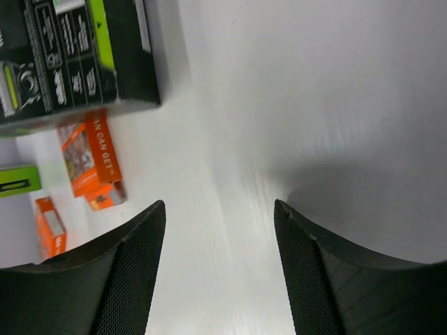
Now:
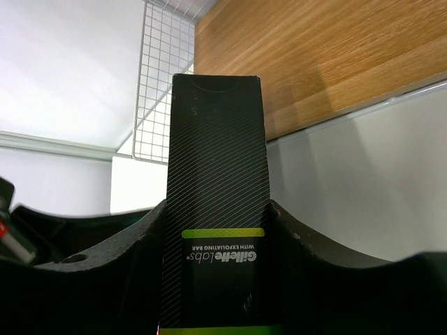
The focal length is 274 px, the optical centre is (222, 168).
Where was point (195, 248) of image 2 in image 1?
out of view
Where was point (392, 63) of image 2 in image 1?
out of view
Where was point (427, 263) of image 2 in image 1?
on the gripper
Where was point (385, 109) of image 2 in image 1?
out of view
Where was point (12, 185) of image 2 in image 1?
out of view
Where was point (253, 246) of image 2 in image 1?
moved
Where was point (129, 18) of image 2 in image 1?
out of view
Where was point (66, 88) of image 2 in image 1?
out of view
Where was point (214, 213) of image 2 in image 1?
out of view
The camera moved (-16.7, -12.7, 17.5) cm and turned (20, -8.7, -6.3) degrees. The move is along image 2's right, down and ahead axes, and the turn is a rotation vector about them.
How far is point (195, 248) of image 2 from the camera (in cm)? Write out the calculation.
Same point in image 1: out of view, so can't triangulate
Estimated depth ≈ 12.3 cm
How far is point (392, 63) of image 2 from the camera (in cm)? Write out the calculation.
Same point in image 1: out of view, so can't triangulate
Estimated depth ≈ 15.4 cm
